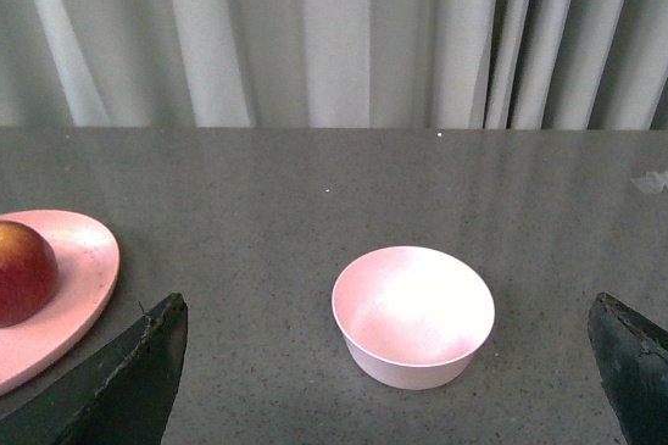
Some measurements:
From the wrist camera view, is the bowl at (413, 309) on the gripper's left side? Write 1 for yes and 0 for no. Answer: 0
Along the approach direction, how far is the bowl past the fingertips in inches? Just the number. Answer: 9.3
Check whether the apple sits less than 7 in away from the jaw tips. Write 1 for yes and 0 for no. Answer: 0
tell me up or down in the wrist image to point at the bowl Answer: down
